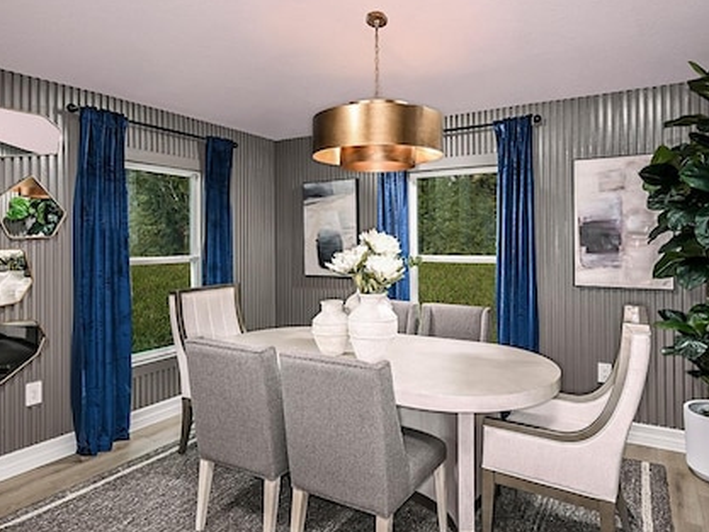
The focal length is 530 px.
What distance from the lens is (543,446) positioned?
85.2 inches

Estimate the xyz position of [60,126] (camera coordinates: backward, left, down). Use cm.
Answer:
(-351, 198, -95)

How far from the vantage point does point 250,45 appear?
2.81 m

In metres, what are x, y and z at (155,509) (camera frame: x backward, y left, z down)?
(-2.82, 1.03, 1.25)

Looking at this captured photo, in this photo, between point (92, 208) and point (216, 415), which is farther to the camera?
point (92, 208)

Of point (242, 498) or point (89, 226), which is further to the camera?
point (89, 226)

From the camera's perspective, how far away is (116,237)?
375 cm

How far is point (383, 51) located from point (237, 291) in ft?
6.90

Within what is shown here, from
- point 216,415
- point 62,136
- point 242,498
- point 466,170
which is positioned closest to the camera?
point 216,415

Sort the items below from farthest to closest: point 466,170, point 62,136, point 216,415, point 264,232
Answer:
point 264,232, point 466,170, point 62,136, point 216,415

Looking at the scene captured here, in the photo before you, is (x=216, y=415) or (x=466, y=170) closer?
(x=216, y=415)

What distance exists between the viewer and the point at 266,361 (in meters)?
2.24

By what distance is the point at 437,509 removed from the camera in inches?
99.5

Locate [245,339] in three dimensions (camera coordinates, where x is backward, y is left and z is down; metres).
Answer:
(-3.32, 0.68, 0.45)

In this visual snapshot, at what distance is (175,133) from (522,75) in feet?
9.06

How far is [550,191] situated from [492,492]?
244 cm

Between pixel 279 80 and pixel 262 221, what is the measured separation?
2.03 meters

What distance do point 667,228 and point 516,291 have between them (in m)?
1.35

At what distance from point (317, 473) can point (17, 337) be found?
2.32 m

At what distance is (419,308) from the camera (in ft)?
12.1

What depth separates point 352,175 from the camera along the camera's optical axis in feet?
16.1

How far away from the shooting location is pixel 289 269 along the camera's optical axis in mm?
5385

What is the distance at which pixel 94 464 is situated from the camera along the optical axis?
3447 millimetres
